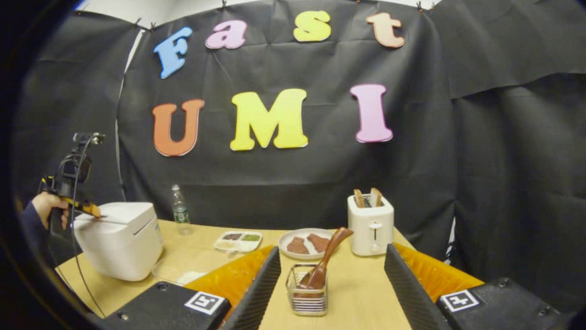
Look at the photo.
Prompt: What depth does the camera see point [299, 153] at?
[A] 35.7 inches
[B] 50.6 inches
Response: A

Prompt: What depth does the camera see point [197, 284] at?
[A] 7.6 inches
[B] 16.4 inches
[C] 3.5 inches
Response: C

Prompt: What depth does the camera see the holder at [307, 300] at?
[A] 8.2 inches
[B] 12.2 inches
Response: B

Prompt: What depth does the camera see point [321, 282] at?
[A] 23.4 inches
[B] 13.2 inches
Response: B

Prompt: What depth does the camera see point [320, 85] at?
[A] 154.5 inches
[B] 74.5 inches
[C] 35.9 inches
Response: C

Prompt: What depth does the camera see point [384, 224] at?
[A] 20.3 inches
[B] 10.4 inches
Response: A

